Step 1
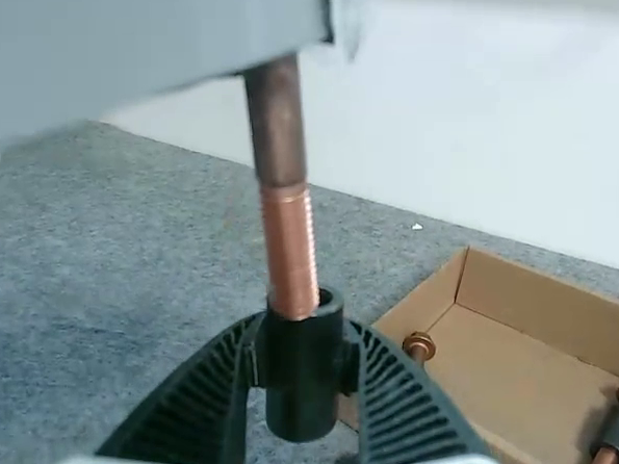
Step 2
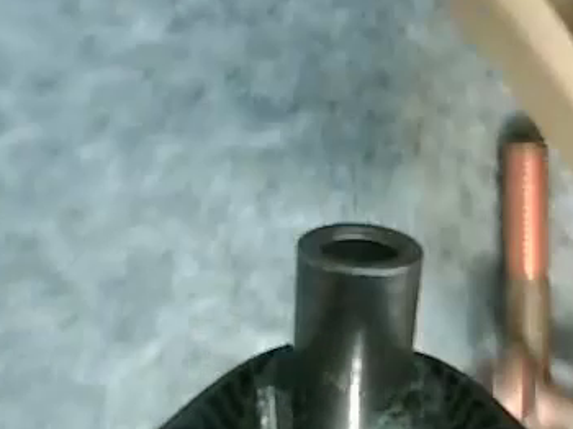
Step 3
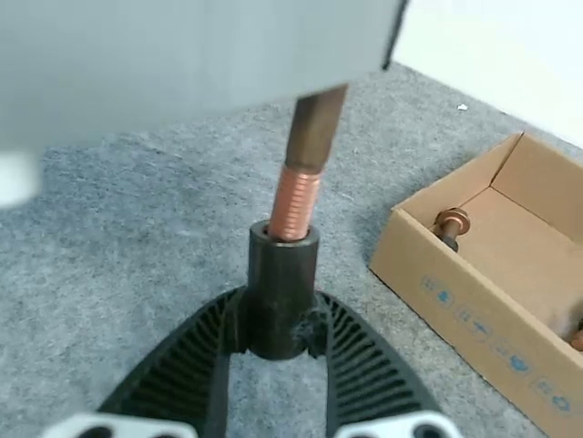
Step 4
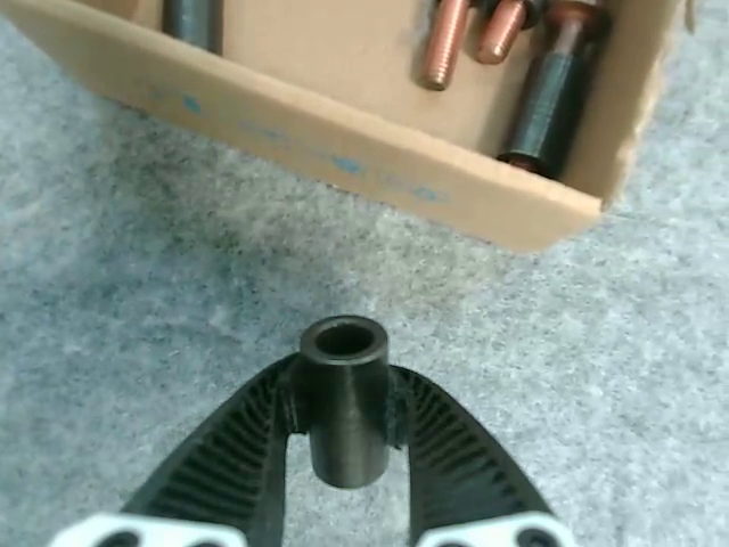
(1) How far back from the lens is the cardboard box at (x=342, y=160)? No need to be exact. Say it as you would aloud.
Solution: Fourteen centimetres.
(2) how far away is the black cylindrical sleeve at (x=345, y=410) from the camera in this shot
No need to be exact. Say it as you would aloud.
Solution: Eleven centimetres.
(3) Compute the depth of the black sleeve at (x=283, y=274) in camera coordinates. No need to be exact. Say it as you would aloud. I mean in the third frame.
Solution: Ten centimetres.
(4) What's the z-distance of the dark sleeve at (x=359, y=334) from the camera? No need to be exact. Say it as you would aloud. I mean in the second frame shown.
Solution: Ten centimetres.
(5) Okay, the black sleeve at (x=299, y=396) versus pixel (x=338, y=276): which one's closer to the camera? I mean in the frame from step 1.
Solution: The black sleeve at (x=299, y=396).
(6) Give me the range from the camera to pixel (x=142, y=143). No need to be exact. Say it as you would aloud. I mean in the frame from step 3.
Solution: Thirty-one centimetres.
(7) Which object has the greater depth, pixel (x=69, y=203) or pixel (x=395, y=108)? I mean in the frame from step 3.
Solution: Pixel (x=395, y=108).
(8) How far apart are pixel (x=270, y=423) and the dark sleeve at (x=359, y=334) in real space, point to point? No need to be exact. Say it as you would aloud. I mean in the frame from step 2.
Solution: Two centimetres.
